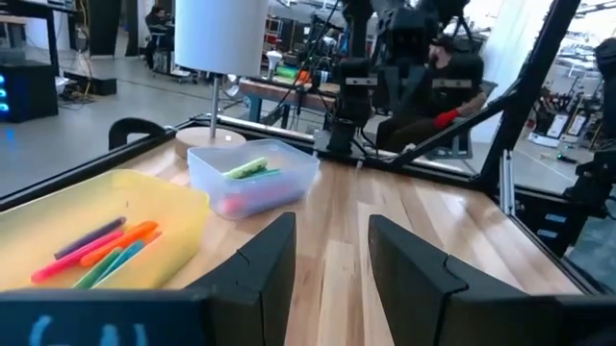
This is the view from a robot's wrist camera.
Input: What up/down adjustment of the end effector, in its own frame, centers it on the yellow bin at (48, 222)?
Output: Down by 8.7cm
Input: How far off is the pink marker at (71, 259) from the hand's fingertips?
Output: 30.6cm
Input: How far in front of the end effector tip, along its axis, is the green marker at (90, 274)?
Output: 13.3cm
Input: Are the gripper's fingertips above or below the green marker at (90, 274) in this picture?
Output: Above
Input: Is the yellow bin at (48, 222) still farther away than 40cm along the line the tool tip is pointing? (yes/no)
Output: No
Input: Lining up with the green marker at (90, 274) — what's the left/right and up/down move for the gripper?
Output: Left by 20.8cm, then down by 12.2cm
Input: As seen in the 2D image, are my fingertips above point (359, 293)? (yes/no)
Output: Yes
